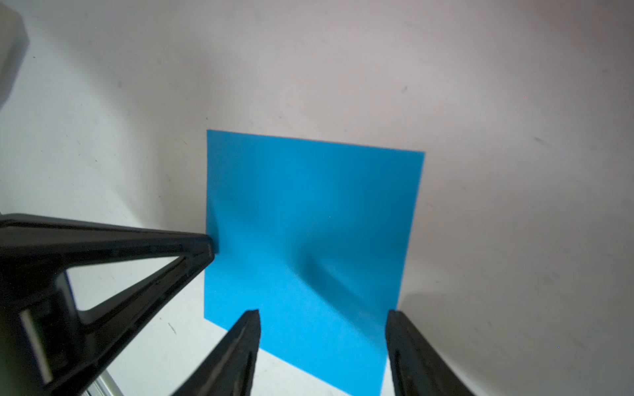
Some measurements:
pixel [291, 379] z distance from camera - 0.130 metres.
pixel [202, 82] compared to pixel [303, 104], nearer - Pixel [303, 104].
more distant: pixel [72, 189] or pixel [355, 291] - Pixel [72, 189].
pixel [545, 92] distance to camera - 0.073 metres.
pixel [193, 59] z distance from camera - 0.126 metres.
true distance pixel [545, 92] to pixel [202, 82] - 0.153 metres.
